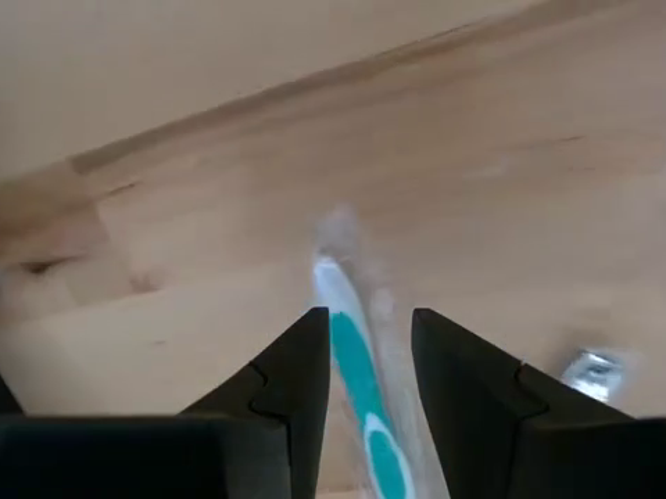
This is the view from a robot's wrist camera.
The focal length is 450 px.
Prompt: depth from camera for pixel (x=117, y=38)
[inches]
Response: 4.7 in

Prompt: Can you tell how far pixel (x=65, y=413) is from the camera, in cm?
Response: 17.6 cm

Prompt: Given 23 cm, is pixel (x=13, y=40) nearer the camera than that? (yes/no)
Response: yes

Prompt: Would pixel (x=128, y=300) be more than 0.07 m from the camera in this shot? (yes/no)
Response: yes

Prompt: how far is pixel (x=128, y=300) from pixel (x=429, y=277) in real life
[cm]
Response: 10.0 cm

